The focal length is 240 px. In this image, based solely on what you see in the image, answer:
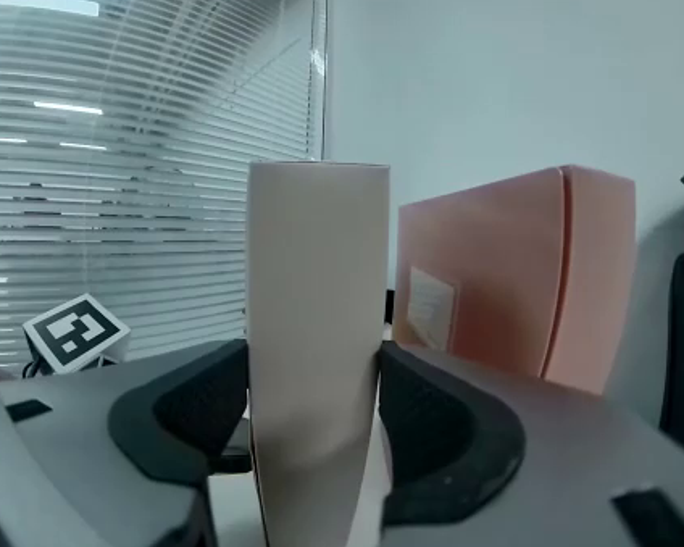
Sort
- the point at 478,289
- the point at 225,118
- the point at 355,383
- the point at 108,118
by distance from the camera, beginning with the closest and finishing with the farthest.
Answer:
the point at 355,383, the point at 478,289, the point at 108,118, the point at 225,118

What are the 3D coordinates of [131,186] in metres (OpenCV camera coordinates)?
(-0.380, -0.142, 0.327)

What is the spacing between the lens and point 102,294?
1.055 feet

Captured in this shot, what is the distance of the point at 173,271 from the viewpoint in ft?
1.39

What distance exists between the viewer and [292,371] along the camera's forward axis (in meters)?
0.09

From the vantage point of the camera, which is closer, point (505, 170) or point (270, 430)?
point (270, 430)

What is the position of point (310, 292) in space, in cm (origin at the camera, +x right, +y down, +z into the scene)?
(-1.1, 0.7, 8.6)

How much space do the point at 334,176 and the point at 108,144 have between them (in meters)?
0.48

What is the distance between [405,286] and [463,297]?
0.12 meters

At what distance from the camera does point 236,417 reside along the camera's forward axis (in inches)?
3.32

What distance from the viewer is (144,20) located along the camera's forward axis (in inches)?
8.79

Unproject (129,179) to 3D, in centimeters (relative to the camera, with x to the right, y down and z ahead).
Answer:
(-38.2, -15.3, 32.2)

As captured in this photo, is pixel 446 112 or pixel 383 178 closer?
pixel 383 178

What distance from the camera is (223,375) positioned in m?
0.07

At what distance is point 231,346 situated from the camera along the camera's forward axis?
0.08 m

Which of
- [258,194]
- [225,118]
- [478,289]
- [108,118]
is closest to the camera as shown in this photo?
[258,194]

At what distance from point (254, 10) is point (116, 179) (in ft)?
1.89

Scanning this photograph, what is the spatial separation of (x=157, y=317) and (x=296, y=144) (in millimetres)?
560

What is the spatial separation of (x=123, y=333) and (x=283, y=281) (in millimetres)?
176

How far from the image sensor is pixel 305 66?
1.895 ft

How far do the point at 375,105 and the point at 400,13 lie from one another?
0.42 meters

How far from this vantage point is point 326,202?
81mm

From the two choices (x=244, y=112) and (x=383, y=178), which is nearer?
(x=383, y=178)
